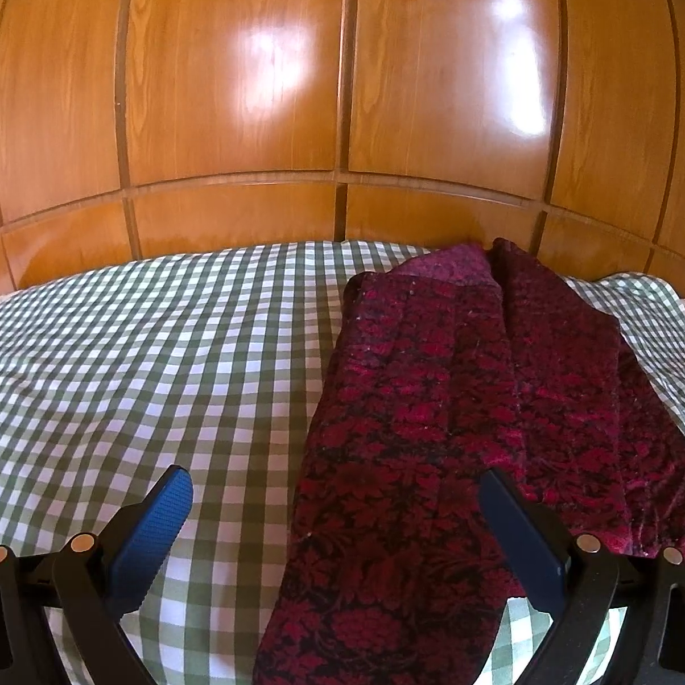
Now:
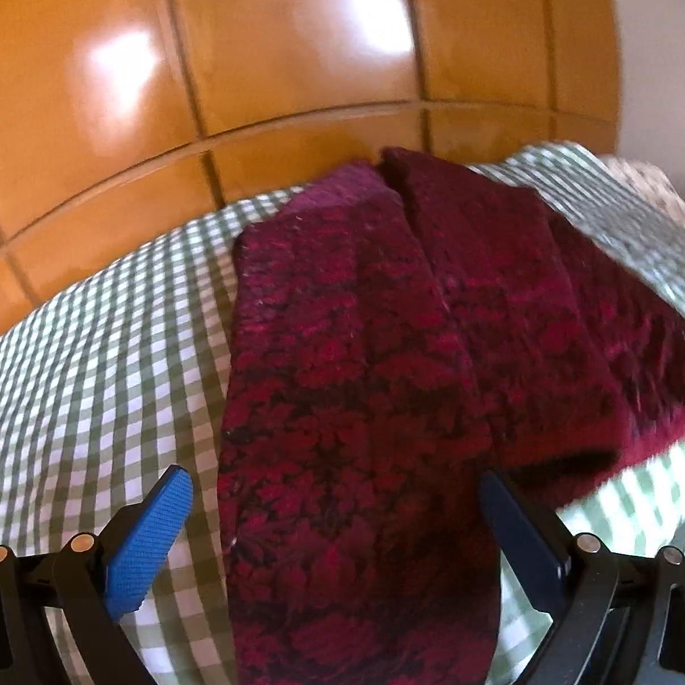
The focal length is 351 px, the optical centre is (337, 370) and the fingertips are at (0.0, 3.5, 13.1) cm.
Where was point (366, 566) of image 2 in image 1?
[409, 580]
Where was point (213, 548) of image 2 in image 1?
[264, 536]
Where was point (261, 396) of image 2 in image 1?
[360, 430]
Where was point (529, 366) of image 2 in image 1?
[566, 474]
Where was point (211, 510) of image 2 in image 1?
[276, 504]
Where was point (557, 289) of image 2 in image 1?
[606, 418]
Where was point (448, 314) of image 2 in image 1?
[518, 414]
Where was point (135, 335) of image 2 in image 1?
[234, 328]
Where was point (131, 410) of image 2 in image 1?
[215, 393]
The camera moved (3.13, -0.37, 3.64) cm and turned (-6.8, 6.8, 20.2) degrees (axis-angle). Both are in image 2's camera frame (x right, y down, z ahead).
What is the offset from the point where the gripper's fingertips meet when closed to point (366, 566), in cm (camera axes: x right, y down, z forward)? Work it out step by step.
Same point in image 1: (409, 580)
Lens distortion: too large to triangulate
Depth by eye: about 10.0 cm
Right of the camera: about 0.9 cm
Down from the camera: about 6.3 cm
Offset = (right, down, depth) - fingertips = (0.9, 6.3, 10.0) - (0.0, 3.5, 13.1) = (0.9, 2.8, -3.1) cm
Would closing now pinch that exact spot? no
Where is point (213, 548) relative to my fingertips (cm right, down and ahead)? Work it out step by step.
Same point in image 1: (264, 536)
Lens distortion: too large to triangulate
Depth by eye: about 16.2 cm
Right of the camera: about -6.6 cm
Down from the camera: about 9.5 cm
Offset = (right, down, depth) - fingertips = (-6.6, 9.5, 16.2) - (0.0, 3.5, 13.1) = (-6.6, 6.0, 3.1) cm
Would closing now pinch that exact spot? no
